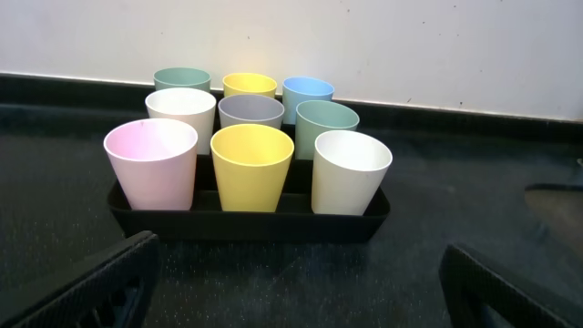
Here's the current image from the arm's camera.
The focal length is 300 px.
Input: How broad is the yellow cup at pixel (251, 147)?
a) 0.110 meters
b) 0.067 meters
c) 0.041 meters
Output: b
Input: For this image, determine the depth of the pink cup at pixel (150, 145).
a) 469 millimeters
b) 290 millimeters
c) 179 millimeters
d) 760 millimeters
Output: b
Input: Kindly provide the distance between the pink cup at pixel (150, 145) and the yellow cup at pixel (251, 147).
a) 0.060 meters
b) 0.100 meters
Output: b
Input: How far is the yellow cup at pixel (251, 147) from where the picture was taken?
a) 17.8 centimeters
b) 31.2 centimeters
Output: b
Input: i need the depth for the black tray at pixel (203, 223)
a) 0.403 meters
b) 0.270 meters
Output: b
